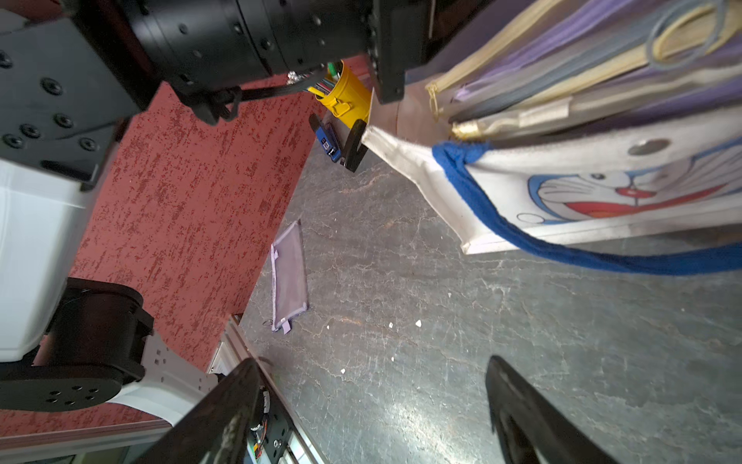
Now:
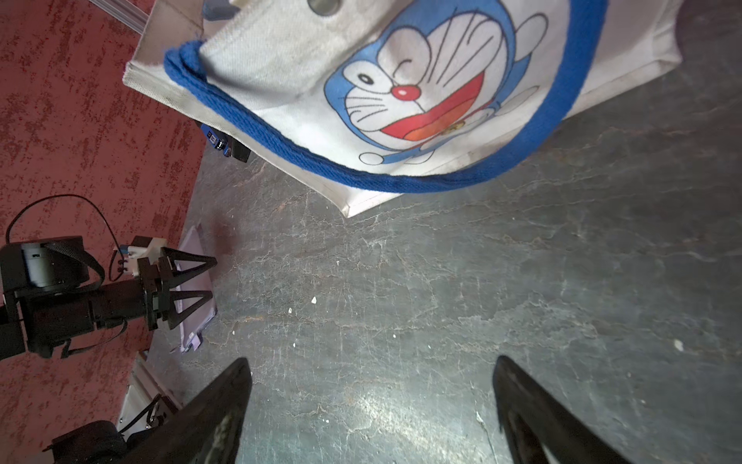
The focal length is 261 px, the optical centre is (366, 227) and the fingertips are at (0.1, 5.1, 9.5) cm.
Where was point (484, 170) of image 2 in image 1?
[678, 264]
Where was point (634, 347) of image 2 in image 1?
out of view
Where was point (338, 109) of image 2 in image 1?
[532, 182]
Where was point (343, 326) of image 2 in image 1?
[450, 358]
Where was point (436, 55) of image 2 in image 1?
[692, 172]
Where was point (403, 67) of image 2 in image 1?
[656, 180]
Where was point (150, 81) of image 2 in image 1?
[379, 140]
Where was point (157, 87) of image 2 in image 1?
[381, 144]
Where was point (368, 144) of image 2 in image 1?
[540, 209]
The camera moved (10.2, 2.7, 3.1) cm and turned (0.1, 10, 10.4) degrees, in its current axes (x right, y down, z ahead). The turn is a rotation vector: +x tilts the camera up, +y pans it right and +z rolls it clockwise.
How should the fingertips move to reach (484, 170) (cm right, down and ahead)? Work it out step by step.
Same point in image 1: (678, 264)
Lens distortion: small
Corrected for the turn = (678, 264) rotated by (-0.1, -10, -10.4) degrees = (587, 214)
Parallax in x = 587 - 484 = 103 px
Pixels from centre = 587 - 366 = 221 px
Depth = (focal length * move right - pixels from centre * move ahead) / parallax = (261 * 10.2 - 221 * 3.1) / 103 = (2662.2 - 685.1) / 103 = 1977.1 / 103 = 19.2 cm
Right of the camera: about 8.7 cm
Down from the camera: about -3.9 cm
Offset = (right, down, depth) - fingertips = (8.7, -3.9, 19.2) - (0.1, 5.1, 9.5) = (8.6, -9.0, 9.7) cm
Would closing now pinch that exact spot? no
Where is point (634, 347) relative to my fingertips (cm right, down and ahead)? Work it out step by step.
Same point in image 1: out of view, so can't triangulate
Estimated depth: about 17.5 cm
Right of the camera: about 18.1 cm
Down from the camera: about 7.5 cm
Offset = (right, down, depth) - fingertips = (18.1, 7.5, 17.5) - (0.1, 5.1, 9.5) = (18.0, 2.4, 8.0) cm
Would closing now pinch that exact spot? no
